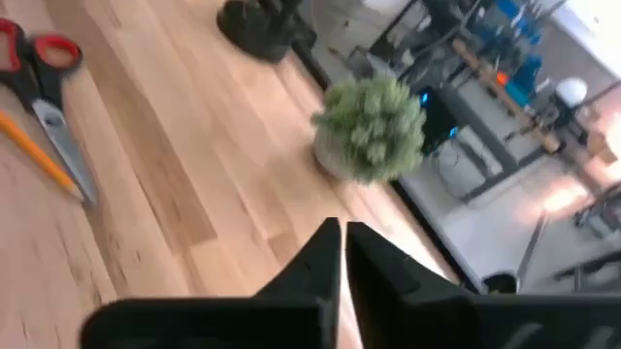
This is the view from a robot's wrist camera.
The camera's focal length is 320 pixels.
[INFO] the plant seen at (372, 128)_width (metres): 0.133
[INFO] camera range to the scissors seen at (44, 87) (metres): 0.257
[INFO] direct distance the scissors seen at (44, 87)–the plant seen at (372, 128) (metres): 0.302
